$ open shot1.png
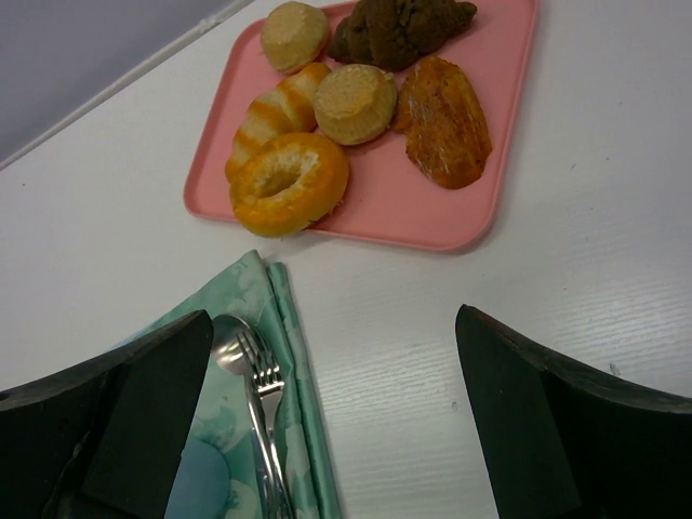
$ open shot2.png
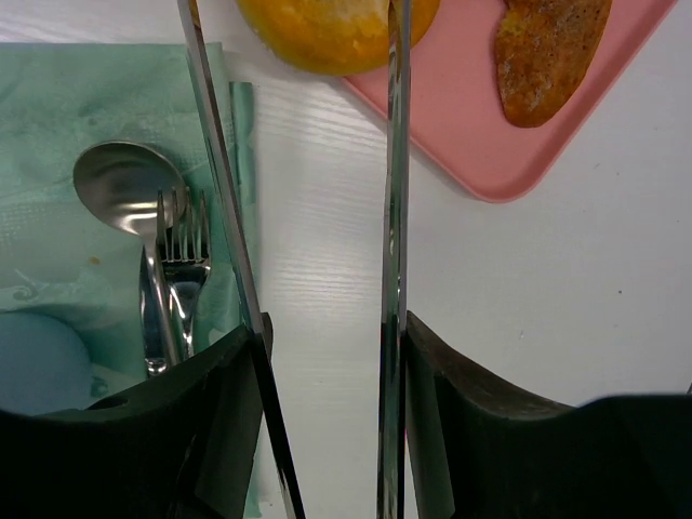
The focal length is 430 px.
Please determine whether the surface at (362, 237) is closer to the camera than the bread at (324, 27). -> nope
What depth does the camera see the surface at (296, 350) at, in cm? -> ~26.5cm
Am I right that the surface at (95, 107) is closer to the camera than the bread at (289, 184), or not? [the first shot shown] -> nope
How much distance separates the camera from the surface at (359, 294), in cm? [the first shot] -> ~31.9cm
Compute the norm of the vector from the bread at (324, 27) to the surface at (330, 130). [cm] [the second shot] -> ~6.3cm
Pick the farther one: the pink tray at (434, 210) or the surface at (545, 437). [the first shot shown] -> the pink tray at (434, 210)
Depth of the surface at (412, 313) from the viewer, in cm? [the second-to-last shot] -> ~29.6cm
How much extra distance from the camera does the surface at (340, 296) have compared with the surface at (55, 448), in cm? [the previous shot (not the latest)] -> ~25.6cm
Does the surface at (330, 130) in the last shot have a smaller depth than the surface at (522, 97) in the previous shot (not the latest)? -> yep
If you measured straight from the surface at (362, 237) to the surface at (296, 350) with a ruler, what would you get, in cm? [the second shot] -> ~8.1cm
